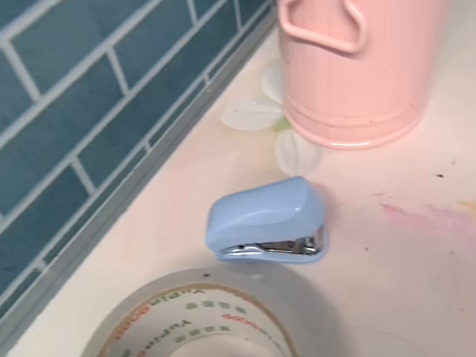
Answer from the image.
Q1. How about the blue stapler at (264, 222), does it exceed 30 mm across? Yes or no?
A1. yes

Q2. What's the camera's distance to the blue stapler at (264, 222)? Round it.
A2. 8 in

